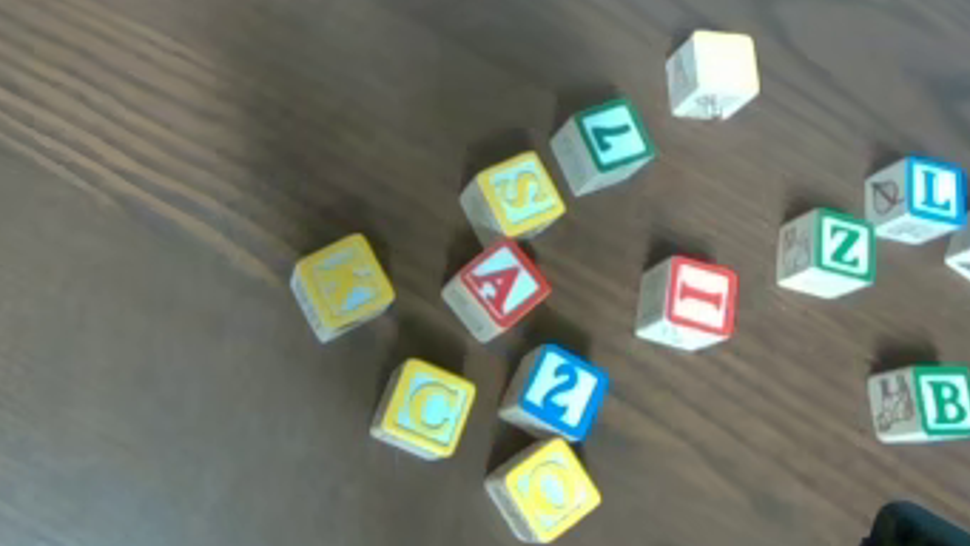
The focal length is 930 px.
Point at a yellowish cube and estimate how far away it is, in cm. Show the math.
Location: (337, 277)
Edge pixels: (303, 306), (379, 267)
Apparent size = sqrt((379 - 303)^2 + (306 - 267)^2) = 85 px
Actual size: about 3.3 cm
Depth = focal length * actual size / apparent size = 930 * 3.3 / 85 = 36.1 cm
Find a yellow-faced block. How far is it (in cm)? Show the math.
Location: (428, 405)
Edge pixels: (407, 451), (441, 370)
Apparent size = sqrt((441 - 407)^2 + (451 - 370)^2) = 88 px
Actual size: about 3.3 cm
Depth = focal length * actual size / apparent size = 930 * 3.3 / 88 = 34.9 cm
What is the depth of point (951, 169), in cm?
43.5
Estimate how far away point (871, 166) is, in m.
0.46
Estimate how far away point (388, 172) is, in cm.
41.2
